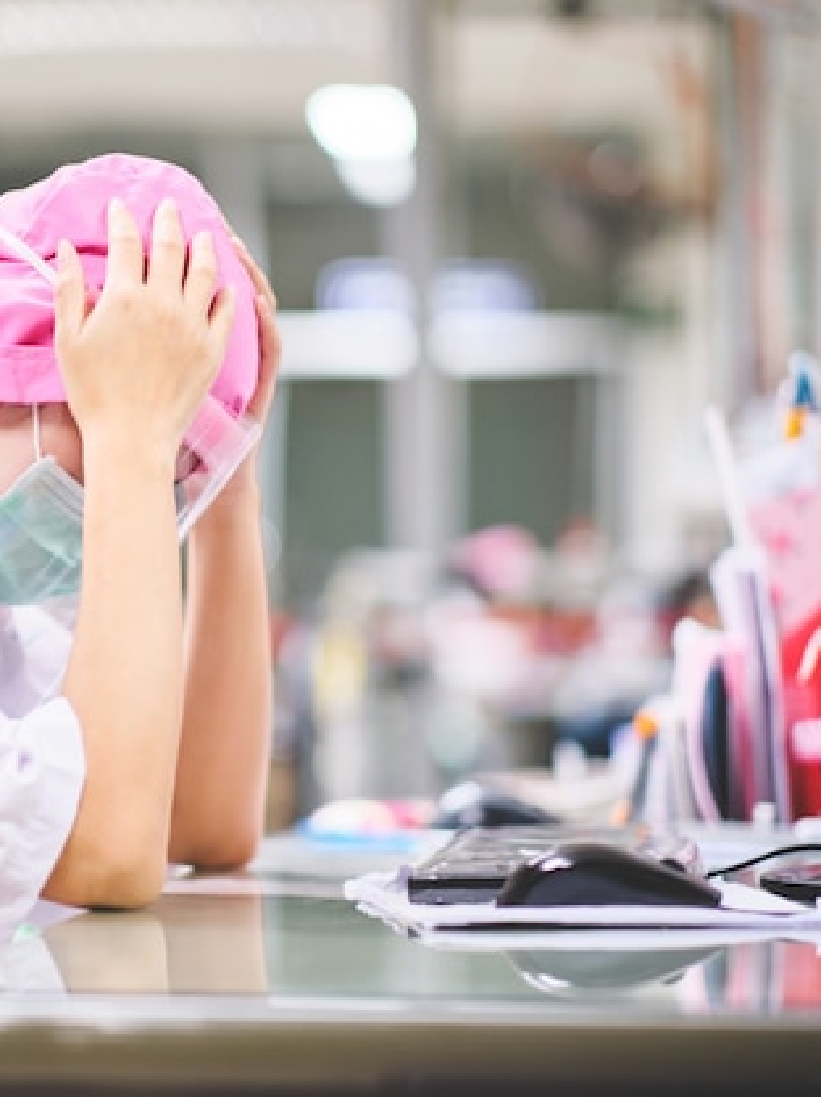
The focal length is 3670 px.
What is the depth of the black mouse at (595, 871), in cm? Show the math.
Edge pixels: (499, 891), (720, 892)
Physical size ≈ 11.6 cm
Size in the image = √((720 - 499)² + (892 - 891)²) = 221 px
Depth = focal length · physical size / size in the image = 3670 · 11.6 / 221 = 192.6 cm
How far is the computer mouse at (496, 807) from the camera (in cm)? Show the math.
Edge pixels: (433, 819), (561, 820)
Physical size ≈ 9.9 cm
Size in the image = √((561 - 433)² + (820 - 819)²) = 128 px
Depth = focal length · physical size / size in the image = 3670 · 9.9 / 128 = 283.9 cm
